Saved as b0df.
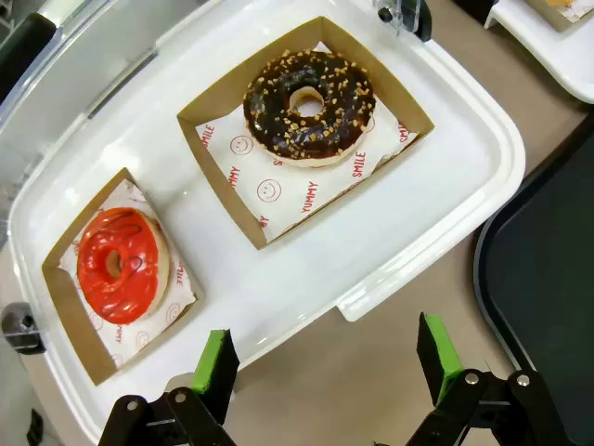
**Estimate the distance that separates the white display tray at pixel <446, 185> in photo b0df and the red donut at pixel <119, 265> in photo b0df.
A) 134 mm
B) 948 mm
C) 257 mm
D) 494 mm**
C) 257 mm

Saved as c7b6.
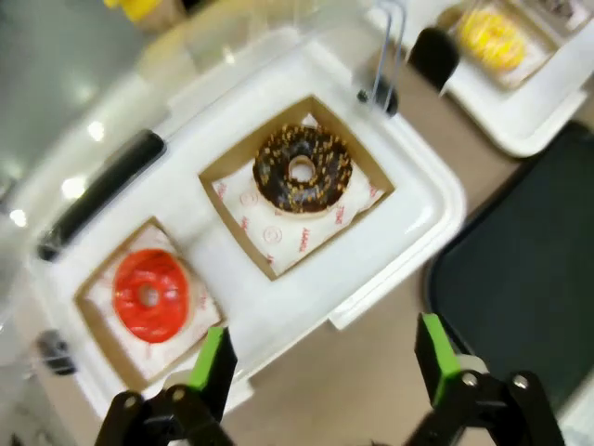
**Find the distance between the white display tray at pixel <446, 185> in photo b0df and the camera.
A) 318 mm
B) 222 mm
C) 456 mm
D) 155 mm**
B) 222 mm

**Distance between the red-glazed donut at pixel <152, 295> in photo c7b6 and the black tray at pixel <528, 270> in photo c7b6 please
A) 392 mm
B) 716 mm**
A) 392 mm

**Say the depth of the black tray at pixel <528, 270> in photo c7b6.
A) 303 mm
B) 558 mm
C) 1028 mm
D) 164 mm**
A) 303 mm

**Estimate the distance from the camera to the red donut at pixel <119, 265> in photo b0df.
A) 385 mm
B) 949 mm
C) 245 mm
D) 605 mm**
C) 245 mm

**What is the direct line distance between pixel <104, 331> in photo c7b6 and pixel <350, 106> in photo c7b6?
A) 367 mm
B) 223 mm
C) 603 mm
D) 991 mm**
A) 367 mm

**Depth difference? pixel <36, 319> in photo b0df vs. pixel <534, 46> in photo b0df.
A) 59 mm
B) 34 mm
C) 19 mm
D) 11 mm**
A) 59 mm

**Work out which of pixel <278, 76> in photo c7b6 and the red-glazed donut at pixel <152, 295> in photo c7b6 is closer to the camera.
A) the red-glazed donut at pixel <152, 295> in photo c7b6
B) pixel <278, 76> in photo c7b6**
A) the red-glazed donut at pixel <152, 295> in photo c7b6

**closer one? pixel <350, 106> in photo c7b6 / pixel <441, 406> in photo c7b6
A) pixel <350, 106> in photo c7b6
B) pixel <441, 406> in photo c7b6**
B) pixel <441, 406> in photo c7b6

